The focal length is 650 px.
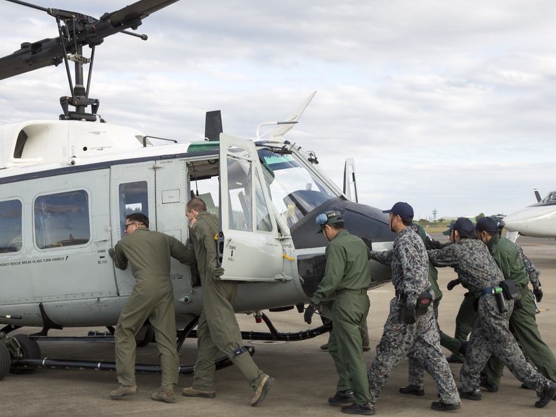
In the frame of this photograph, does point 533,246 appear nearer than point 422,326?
No

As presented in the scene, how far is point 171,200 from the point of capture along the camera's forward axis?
6.68 m

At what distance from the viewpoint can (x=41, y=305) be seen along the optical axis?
7.13 metres

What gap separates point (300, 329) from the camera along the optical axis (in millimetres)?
10880

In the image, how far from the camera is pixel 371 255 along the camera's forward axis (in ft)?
20.3

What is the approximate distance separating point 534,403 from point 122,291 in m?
4.18

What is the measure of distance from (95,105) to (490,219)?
16.3 ft

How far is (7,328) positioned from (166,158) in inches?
113

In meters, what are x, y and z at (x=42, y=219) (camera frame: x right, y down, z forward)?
(-2.62, 0.12, 7.14)

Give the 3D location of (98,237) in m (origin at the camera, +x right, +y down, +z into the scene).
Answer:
(-1.91, 0.31, 6.84)

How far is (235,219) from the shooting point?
20.6ft

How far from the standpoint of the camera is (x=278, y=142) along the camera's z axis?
718 cm

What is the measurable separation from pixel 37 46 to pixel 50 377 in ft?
13.1

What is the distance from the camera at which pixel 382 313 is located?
12.2 meters

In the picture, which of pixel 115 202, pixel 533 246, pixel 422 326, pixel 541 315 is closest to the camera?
pixel 422 326

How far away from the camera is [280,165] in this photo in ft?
22.8

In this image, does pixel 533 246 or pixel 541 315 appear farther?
pixel 533 246

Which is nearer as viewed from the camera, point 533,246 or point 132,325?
point 132,325

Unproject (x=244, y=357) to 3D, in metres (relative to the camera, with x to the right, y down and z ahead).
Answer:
(-0.30, 1.36, 5.93)

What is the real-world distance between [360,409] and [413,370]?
90 centimetres

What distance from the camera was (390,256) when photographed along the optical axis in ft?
19.9

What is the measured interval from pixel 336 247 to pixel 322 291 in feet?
1.42

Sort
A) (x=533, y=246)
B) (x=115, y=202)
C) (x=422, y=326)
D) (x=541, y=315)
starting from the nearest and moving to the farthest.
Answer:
(x=422, y=326) < (x=115, y=202) < (x=541, y=315) < (x=533, y=246)
